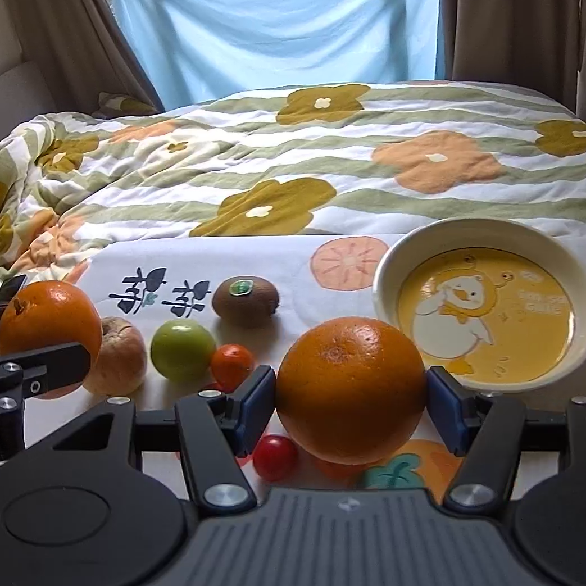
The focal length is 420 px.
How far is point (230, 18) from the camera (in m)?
1.374
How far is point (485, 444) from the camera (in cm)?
7.3
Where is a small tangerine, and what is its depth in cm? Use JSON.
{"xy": [232, 364], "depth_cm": 31.0}
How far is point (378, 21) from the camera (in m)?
1.385
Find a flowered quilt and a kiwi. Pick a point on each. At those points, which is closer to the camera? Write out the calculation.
Flowered quilt: at (286, 165), depth ≈ 94.6 cm
Kiwi: at (245, 297), depth ≈ 35.4 cm
Depths: 35.4 < 94.6
Answer: kiwi
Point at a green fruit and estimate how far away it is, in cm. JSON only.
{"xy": [183, 350], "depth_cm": 30.9}
